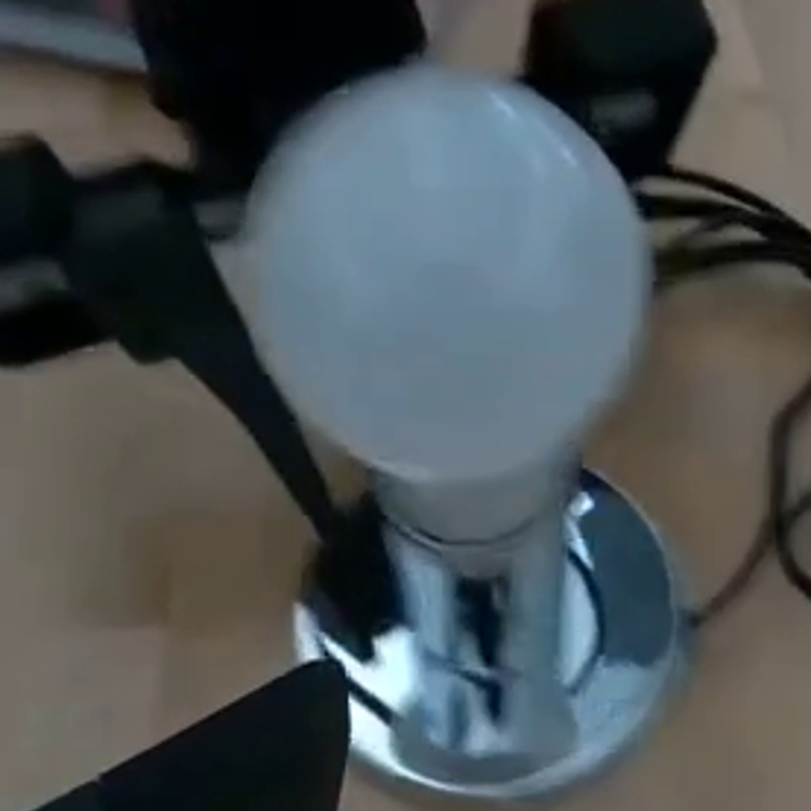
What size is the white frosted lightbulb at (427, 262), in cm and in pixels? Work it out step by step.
Physical size ≈ 5.9 cm
Edge pixels: (277, 149), (607, 397)
Size in the image = √((607 − 277)² + (397 − 149)²) = 413 px
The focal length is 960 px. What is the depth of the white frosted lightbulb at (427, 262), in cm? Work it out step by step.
Distance from the camera = focal length × physical size ÷ size in the image = 960 × 5.9 ÷ 413 = 13.7 cm
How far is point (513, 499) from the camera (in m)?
0.165
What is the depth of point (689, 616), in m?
0.258
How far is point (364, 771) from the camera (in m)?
0.237
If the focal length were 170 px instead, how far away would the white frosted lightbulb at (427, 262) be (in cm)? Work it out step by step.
Distance from the camera = focal length × physical size ÷ size in the image = 170 × 5.9 ÷ 413 = 2.4 cm
